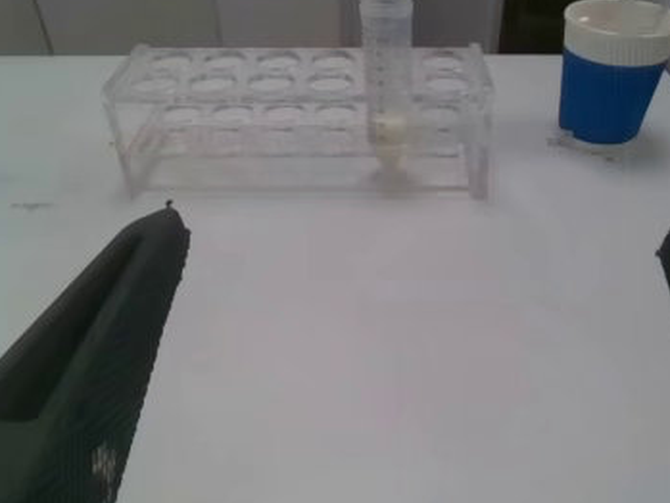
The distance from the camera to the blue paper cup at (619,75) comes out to 0.404 metres.
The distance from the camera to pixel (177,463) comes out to 0.263 metres.
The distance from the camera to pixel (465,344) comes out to 0.306 metres.
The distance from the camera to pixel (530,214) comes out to 0.390 metres.
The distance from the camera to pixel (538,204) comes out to 0.399 metres.
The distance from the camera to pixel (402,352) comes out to 0.304 metres.
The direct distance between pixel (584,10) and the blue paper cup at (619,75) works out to 0.059 metres.
